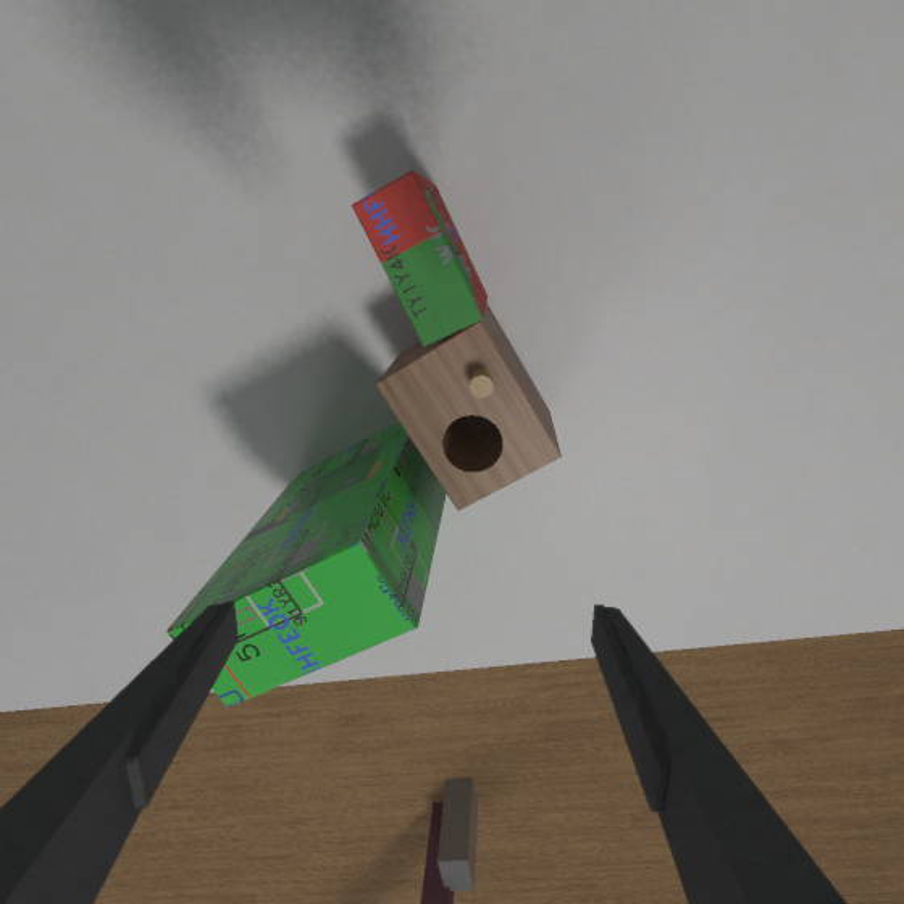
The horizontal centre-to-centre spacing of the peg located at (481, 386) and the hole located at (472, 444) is 3.0 cm.
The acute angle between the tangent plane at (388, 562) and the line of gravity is 0 degrees.
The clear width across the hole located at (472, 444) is 2.8 cm.
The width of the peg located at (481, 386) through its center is 1.0 cm.
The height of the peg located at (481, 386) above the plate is 1.2 cm.
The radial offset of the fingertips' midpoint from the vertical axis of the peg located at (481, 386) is 0.7 cm.
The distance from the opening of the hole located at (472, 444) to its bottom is 5.0 cm.
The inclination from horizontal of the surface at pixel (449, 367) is 0 degrees.
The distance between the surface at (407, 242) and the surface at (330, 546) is 11.9 cm.
